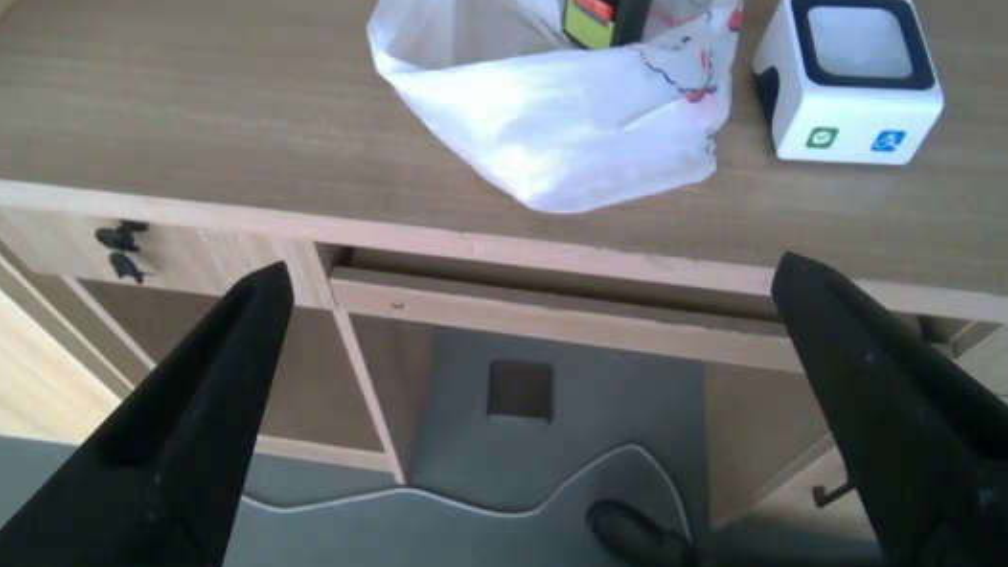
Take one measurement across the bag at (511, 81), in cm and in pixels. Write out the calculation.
True size ~ 22.9 cm
Endpoints: (389, 81), (731, 81)
Size in the image = 731 - 389 = 342 px
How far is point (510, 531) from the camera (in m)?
1.003
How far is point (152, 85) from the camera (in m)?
0.493
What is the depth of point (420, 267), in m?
0.524
